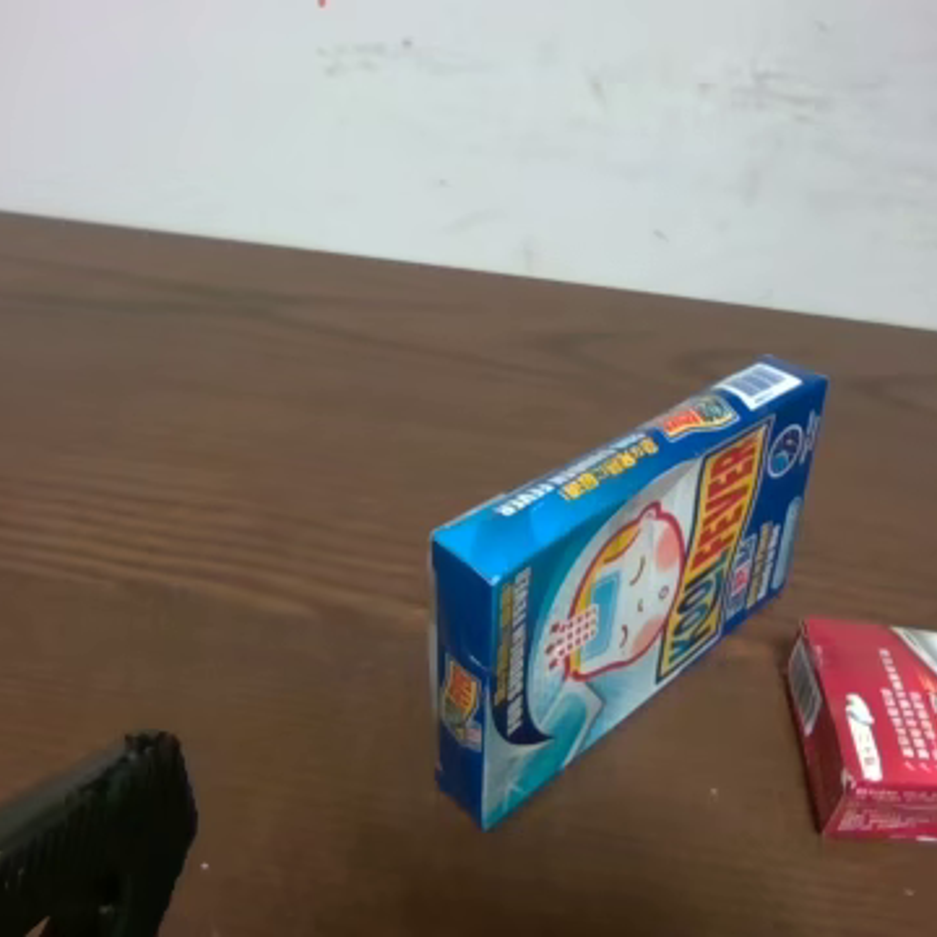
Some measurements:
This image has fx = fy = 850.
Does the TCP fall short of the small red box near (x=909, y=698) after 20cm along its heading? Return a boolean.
false
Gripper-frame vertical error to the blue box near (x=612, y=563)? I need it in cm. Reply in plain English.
For the arm to point straight at the blue box near (x=612, y=563), its up/down shift in the gripper frame is 6.3cm down.
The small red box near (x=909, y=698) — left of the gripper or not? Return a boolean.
false
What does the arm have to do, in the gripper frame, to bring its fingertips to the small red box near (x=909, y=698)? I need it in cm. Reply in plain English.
Move 11.1cm to the right, 11.7cm down and 14.5cm forward.
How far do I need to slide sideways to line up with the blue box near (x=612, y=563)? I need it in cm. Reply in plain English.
1.3cm to the right, approximately.
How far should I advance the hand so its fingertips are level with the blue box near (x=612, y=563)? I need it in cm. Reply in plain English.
14.2cm in the pointing direction.
